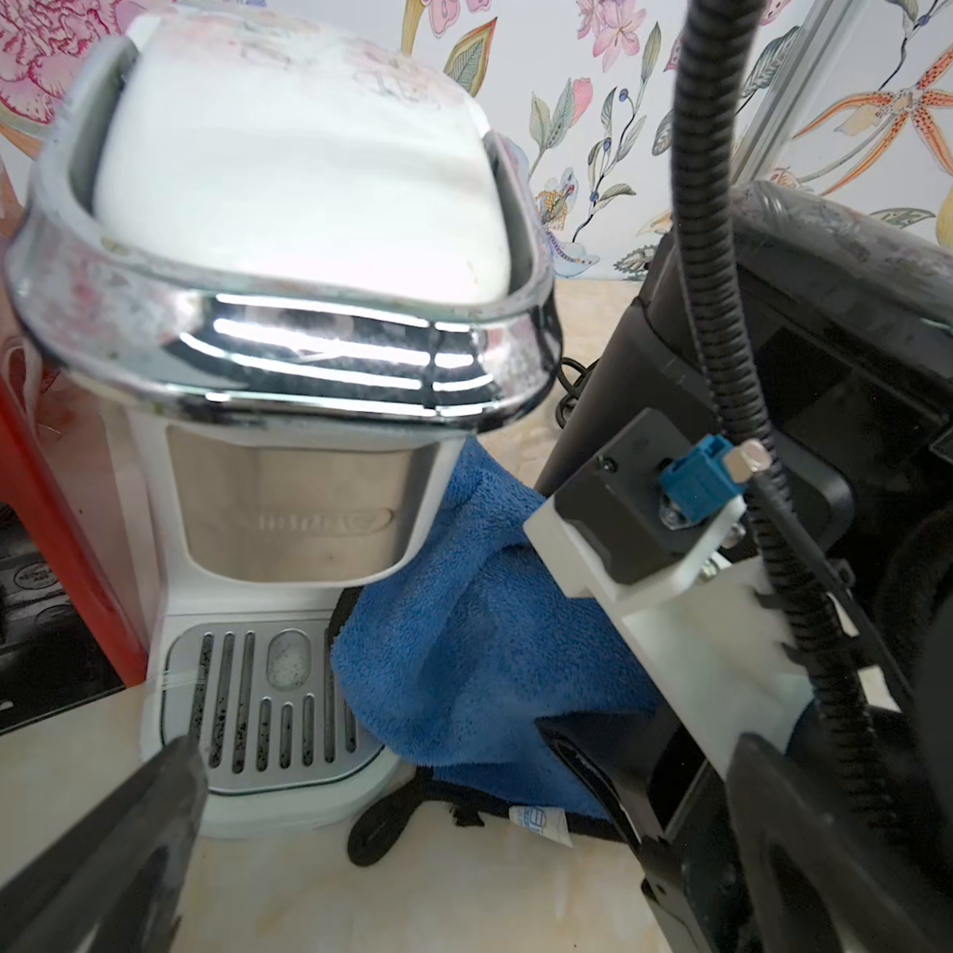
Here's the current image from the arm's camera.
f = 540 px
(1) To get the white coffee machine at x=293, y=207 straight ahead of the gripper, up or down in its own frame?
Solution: up
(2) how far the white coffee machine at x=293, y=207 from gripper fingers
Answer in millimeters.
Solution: 96 mm
